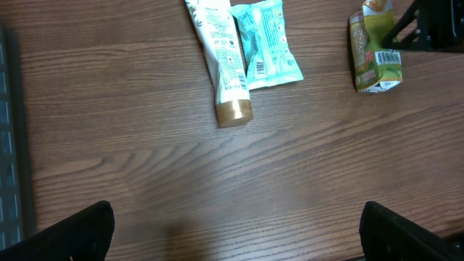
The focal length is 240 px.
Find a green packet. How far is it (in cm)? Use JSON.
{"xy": [274, 71], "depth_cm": 34.1}
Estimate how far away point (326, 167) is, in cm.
35.8
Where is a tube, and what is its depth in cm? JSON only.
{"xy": [229, 89], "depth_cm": 30.5}
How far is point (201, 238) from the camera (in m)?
0.329
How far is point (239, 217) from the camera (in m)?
0.337
